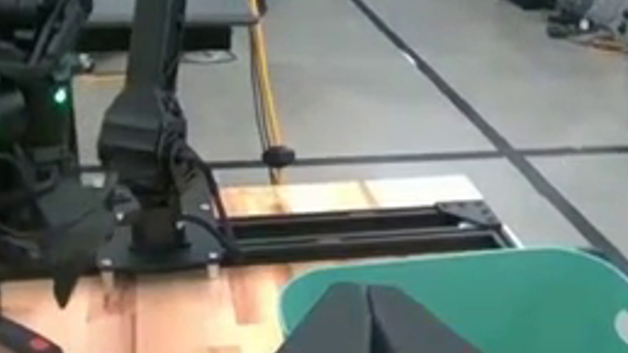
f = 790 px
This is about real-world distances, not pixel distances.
**Between the spot at pixel x=339, y=125 and the spot at pixel x=505, y=259, how far is it?**
~9.3 feet

**So which is further, the spot at pixel x=152, y=164 or the spot at pixel x=339, y=125?**
the spot at pixel x=339, y=125

**How far away does the spot at pixel x=505, y=259 sit from the point where this was shot?**
~2.1 feet

**For this image, determine the depth of the spot at pixel x=307, y=1.**
~17.6 feet

**What's the z-distance of the spot at pixel x=461, y=154 from the camera?**
~10.5 feet

**depth from camera for the spot at pixel x=45, y=98**
~1.9 feet

